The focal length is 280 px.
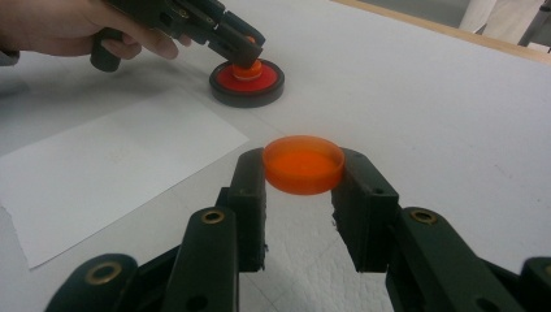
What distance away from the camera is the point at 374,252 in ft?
0.246

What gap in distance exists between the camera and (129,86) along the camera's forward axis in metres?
0.266

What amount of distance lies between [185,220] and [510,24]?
96.47 inches

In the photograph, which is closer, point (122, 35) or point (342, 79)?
point (122, 35)

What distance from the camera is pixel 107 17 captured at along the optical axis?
0.207 meters

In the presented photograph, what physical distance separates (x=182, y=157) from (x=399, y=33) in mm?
324

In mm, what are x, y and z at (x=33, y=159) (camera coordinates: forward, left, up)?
(198, 171, -3)

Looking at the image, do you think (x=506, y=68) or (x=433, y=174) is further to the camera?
(x=506, y=68)

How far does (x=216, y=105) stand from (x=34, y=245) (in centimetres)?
15.4

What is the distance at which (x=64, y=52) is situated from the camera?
0.241 meters

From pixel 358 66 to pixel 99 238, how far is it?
0.273 metres

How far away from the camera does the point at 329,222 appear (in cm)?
16.5

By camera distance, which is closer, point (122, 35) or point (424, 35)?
point (122, 35)

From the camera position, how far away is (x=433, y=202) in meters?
0.176

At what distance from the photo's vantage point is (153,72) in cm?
28.5

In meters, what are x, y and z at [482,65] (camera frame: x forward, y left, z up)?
(0.305, -0.226, 0.098)

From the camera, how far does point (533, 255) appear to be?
0.498 ft
